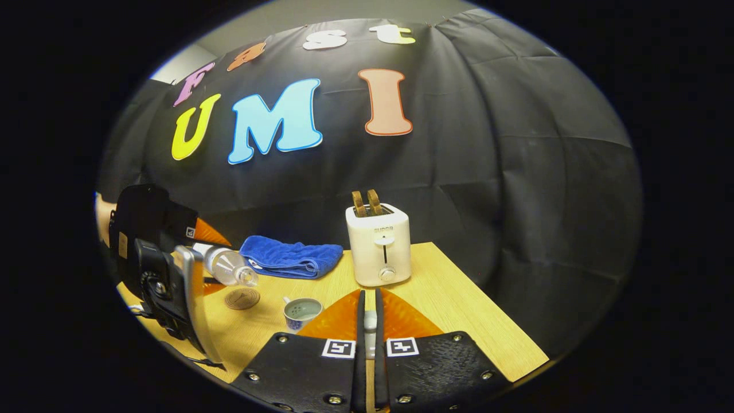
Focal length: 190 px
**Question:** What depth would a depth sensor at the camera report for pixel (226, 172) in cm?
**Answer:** 48.4

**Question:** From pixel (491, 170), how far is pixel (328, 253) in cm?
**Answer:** 55.4

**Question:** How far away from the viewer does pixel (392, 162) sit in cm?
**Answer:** 54.8

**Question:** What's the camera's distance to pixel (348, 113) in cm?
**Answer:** 49.8

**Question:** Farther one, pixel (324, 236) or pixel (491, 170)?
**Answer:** pixel (324, 236)

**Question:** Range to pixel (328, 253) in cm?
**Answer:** 49.2

